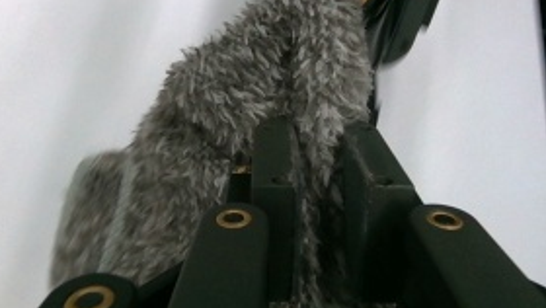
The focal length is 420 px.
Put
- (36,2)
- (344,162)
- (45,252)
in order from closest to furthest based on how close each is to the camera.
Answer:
(344,162) < (45,252) < (36,2)

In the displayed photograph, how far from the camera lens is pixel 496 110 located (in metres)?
0.208

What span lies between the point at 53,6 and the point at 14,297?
135 millimetres

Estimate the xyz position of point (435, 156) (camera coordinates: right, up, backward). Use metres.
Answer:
(0.077, -0.001, -0.199)

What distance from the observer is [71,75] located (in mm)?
196

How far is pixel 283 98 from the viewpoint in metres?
0.097

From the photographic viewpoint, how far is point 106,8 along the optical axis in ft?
0.678

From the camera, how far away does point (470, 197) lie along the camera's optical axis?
195 millimetres

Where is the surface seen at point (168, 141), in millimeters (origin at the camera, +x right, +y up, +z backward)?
(-24, 3, -96)

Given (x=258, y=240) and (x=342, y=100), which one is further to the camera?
(x=342, y=100)

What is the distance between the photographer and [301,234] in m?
0.084

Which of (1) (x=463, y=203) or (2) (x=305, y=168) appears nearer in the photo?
(2) (x=305, y=168)

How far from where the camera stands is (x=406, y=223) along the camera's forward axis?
7.2 centimetres

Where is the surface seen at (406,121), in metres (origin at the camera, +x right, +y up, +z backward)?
(0.065, 0.016, -0.203)

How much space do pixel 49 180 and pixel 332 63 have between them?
145 mm

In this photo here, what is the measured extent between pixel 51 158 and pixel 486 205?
19.7 cm

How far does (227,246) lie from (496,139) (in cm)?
18.3

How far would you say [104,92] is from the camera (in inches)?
7.68

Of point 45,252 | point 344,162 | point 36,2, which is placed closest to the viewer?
point 344,162

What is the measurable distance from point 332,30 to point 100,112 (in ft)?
0.443

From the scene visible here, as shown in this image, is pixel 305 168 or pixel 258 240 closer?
pixel 258 240

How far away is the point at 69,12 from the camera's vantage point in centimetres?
20.4

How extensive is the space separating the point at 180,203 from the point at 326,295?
36 millimetres
